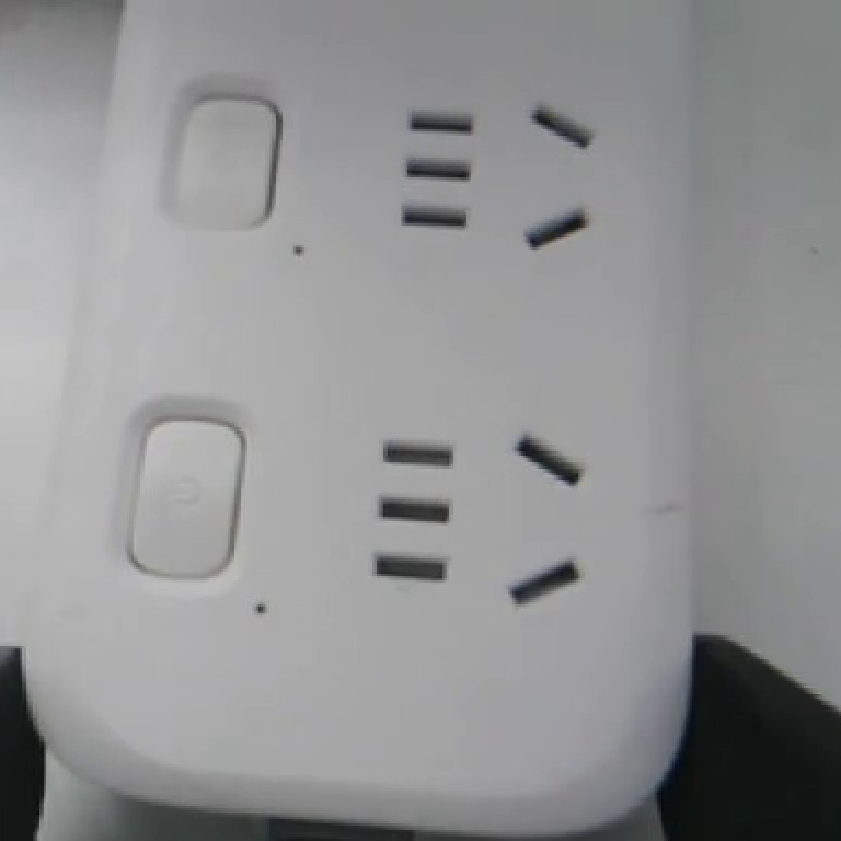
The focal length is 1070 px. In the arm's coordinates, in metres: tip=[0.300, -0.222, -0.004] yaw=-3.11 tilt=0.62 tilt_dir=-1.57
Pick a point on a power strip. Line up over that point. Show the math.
Power strip: pixel (364, 574)
Going straight down, the gripper lands at: (359, 764)
Error right in the picture ≈ 0.000 m
Error up in the picture ≈ 0.018 m
Picture right, in the arm's axes = (cos(yaw), sin(yaw)) = (cos(-3.11), sin(-3.11)) = (-1.000, -0.032)
Picture up, in the arm's axes = (-sin(yaw), cos(yaw)) = (0.032, -1.000)
Move = error right · picture right + error up · picture up = 0.000 · (-1.000, -0.032) + 0.018 · (0.032, -1.000) = (0.001, -0.018) m
Target = tip + move = (0.300, -0.222) + (0.001, -0.018) = (0.301, -0.240) m
Distance to move = √(0.001² + (-0.018)²) = 0.018 m
Already lined up (within 0.02 m)? 0.018 < 0.02, so yes
